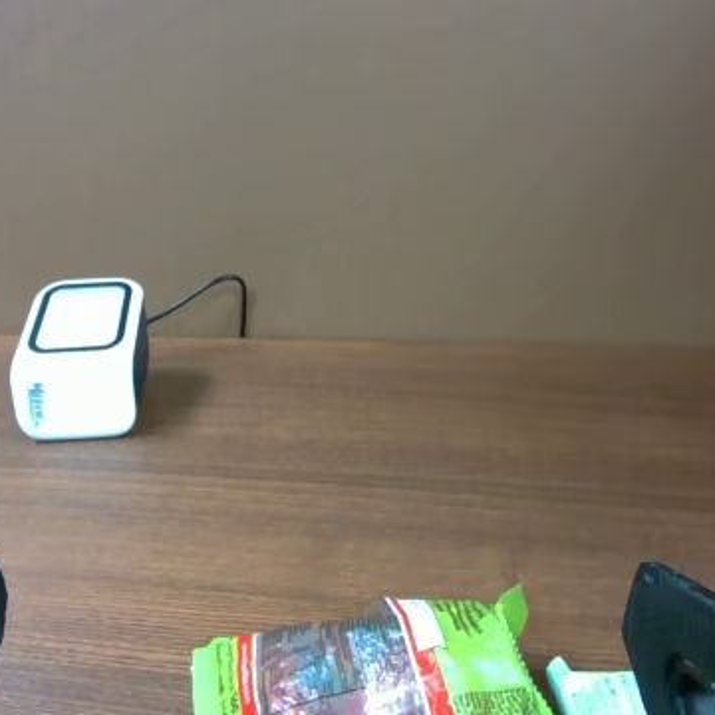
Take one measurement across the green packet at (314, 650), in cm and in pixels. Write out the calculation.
True size ≈ 12.9 cm
Edge pixels: (195, 650), (517, 650)
Size in the image = 517 − 195 = 322 px
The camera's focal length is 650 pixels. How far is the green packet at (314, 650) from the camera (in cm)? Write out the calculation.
Depth = focal length × true size / size in the image = 650 × 12.9 / 322 = 26.0 cm
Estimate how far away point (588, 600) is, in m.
0.329
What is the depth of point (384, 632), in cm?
25.1
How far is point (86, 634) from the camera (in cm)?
31.9
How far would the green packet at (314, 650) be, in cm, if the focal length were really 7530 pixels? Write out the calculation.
Depth = focal length × true size / size in the image = 7530 × 12.9 / 322 = 301.7 cm
